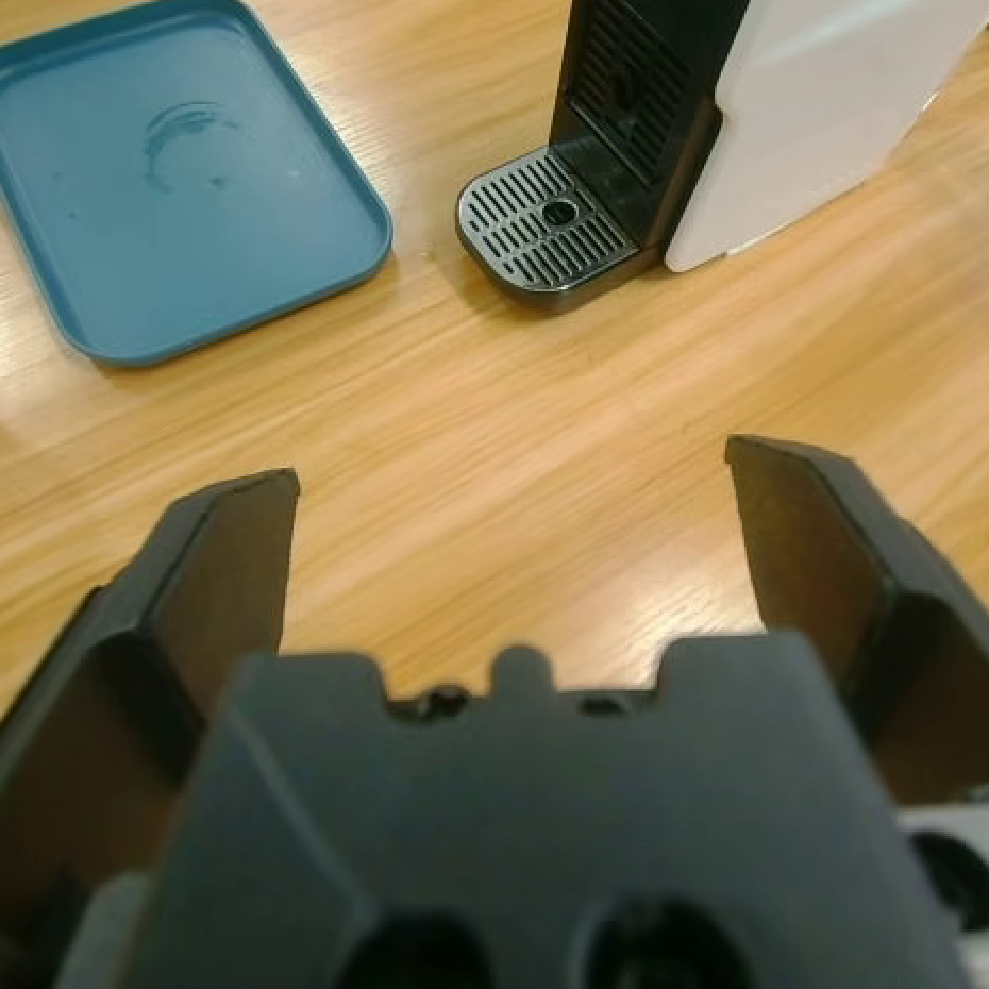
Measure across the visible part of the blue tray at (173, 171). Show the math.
True size: about 17.2 cm
Opposite edges: (15, 231), (319, 109)
Apparent size = sqrt((319 - 15)^2 + (231 - 109)^2) = 328 px
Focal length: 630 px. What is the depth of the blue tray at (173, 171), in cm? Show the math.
Distance from the camera = focal length * true size / apparent size = 630 * 17.2 / 328 = 33.0 cm
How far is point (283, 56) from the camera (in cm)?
36.7
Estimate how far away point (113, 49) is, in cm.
36.6
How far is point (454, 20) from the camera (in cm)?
41.0
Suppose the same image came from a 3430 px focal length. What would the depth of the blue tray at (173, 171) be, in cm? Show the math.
Distance from the camera = focal length * true size / apparent size = 3430 * 17.2 / 328 = 179.9 cm
